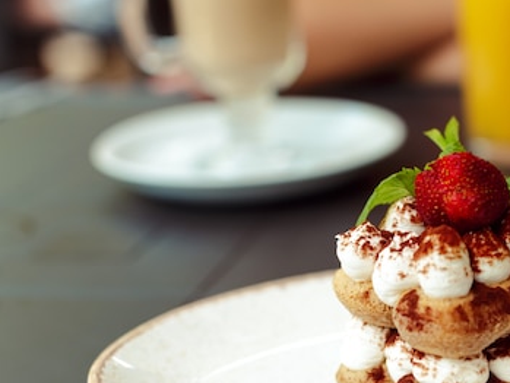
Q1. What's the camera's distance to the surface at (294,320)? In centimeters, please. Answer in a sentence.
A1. The estimated depth of the surface at (294,320) from the camera is 68.7 centimeters.

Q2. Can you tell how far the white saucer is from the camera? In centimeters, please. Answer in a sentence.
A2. From the viewpoint of this photo, the white saucer is 110.1 centimeters away.

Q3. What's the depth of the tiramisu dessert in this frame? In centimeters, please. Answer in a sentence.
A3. From the viewpoint of this photo, the tiramisu dessert is 58.9 centimeters away.

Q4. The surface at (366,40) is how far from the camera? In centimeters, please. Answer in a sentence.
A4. Judging by eye, the surface at (366,40) is 128.0 centimeters from the camera.

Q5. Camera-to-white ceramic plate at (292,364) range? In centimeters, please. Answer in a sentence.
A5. The range from the camera to the white ceramic plate at (292,364) is 65.3 centimeters.

